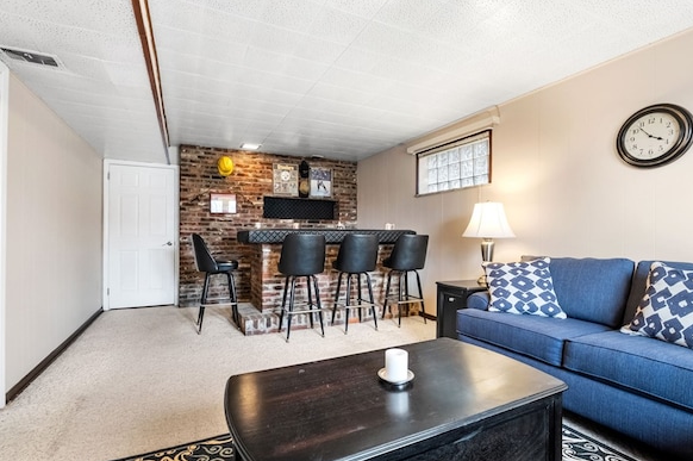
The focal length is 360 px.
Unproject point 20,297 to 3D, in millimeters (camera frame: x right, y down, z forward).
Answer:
(-2248, 460, 2457)

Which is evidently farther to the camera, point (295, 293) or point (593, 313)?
point (295, 293)

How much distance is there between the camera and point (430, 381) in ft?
4.62

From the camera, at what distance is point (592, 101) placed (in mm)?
2862

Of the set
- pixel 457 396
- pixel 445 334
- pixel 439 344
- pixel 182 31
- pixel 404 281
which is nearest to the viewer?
pixel 457 396

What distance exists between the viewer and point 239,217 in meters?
5.54

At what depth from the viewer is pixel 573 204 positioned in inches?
118

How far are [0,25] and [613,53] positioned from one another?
3822 mm

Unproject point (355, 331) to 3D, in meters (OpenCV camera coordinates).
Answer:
(0.10, 1.10, 3.92)

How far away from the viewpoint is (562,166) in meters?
3.08

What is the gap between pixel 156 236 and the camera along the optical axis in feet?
17.2

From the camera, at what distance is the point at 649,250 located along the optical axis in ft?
8.26

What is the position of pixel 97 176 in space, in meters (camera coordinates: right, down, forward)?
(-3.19, -0.69, 4.56)

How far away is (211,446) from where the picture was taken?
1.78 metres

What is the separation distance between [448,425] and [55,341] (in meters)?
3.43

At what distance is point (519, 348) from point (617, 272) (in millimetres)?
874

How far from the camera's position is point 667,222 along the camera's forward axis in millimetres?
2426

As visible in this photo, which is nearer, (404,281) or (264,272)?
(264,272)

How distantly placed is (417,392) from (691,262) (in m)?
2.19

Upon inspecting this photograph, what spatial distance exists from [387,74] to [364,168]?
3270mm

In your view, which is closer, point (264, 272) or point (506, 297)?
point (506, 297)

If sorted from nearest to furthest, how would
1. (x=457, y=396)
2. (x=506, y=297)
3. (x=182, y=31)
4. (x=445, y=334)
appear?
1. (x=457, y=396)
2. (x=182, y=31)
3. (x=506, y=297)
4. (x=445, y=334)

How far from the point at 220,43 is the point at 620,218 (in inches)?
123
